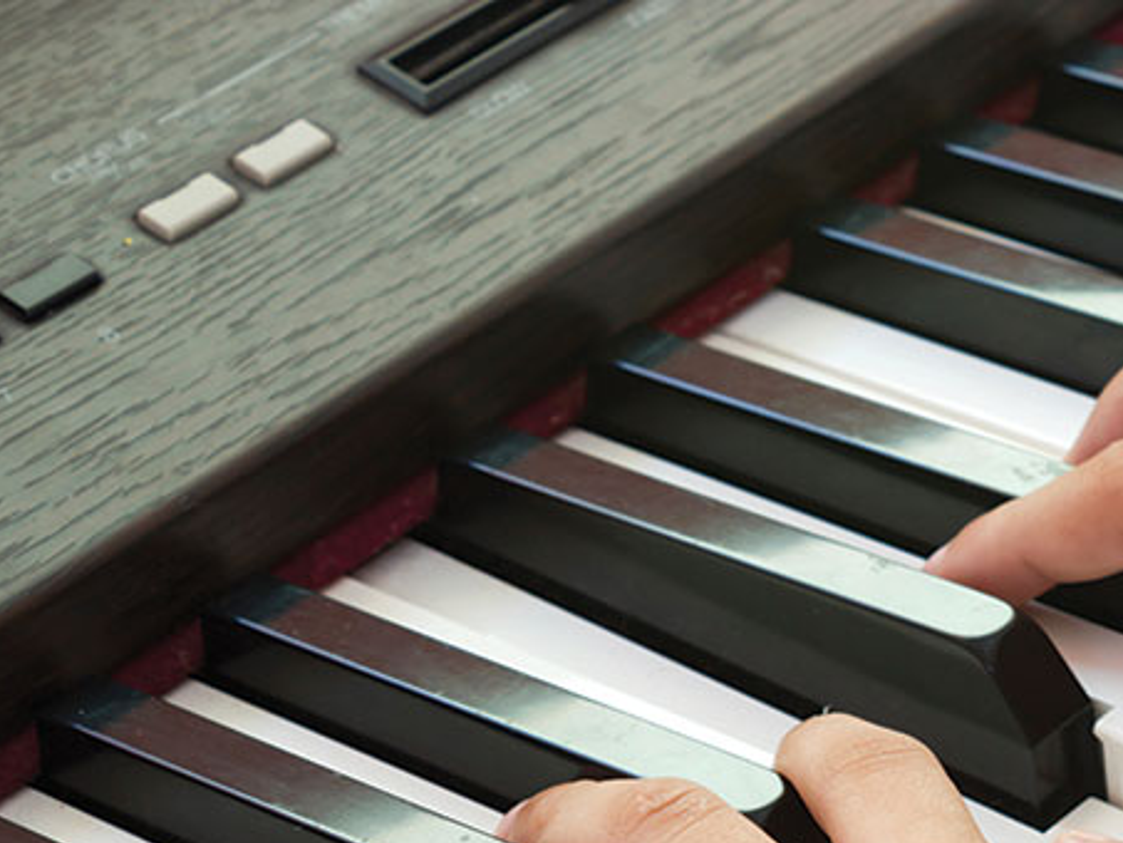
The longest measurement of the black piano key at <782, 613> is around 8.7 centimeters.
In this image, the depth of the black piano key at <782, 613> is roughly 53.4 centimeters.
